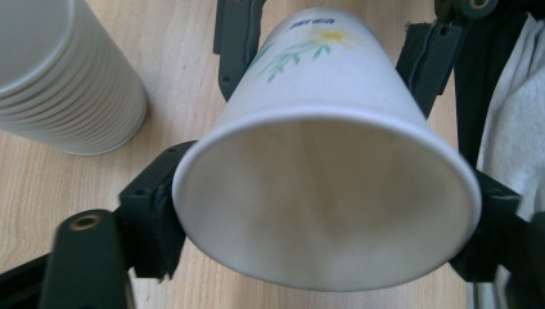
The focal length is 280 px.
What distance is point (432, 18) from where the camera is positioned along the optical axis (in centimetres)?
24.3

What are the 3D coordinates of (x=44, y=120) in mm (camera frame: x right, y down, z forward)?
(-102, -15, 124)

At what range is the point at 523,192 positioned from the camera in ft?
0.616

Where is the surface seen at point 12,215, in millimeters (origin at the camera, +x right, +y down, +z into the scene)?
(-163, 38, 173)

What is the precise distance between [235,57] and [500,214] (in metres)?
0.086

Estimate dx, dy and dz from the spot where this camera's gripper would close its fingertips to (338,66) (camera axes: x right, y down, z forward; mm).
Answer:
(4, -20, -53)

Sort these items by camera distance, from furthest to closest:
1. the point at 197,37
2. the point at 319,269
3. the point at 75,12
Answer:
the point at 197,37 > the point at 75,12 > the point at 319,269

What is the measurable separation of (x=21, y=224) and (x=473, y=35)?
399 mm

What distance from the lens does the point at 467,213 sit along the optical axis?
0.060 metres

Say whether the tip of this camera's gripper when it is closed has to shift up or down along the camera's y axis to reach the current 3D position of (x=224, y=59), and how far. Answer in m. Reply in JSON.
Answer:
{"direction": "up", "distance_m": 0.035}

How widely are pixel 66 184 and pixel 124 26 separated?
120mm

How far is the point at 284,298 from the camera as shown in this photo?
0.184 meters

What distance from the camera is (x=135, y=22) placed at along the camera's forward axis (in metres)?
0.208

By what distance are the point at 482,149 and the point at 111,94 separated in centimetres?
27.1

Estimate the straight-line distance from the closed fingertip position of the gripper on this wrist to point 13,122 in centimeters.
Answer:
12.2

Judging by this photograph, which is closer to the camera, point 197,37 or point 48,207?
point 48,207

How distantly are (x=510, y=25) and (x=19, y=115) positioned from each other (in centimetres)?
37.4

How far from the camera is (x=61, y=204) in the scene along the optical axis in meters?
0.178

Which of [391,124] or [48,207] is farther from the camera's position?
[48,207]

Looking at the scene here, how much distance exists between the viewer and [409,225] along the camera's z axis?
7.4 cm

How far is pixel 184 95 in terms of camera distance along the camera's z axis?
0.202 metres

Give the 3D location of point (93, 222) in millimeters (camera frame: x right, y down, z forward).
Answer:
(-39, 15, 61)

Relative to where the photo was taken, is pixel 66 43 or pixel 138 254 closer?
pixel 138 254

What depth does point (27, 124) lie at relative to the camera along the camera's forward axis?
122 millimetres

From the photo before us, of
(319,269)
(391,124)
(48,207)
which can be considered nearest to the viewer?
(391,124)

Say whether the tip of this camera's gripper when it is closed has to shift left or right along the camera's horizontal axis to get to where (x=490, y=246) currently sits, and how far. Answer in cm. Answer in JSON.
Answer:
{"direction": "right", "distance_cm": 4.1}

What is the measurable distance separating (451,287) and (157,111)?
0.246 meters
